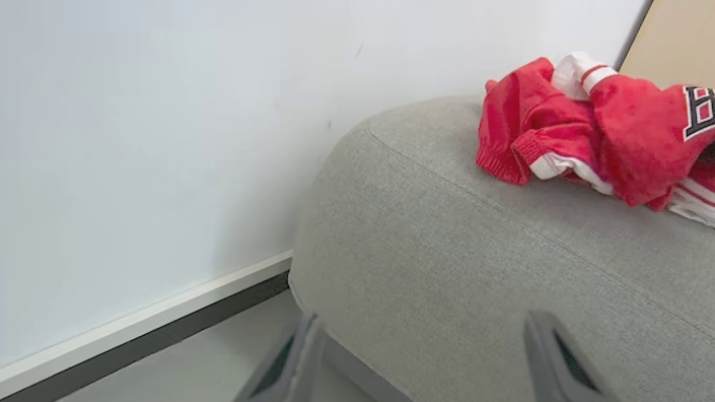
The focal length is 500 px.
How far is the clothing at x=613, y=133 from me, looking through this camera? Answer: 15 in.
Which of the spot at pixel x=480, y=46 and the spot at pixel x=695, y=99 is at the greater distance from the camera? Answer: The spot at pixel x=480, y=46.
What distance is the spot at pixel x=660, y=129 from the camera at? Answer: 14 in.
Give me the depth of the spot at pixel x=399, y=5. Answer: 26 in.
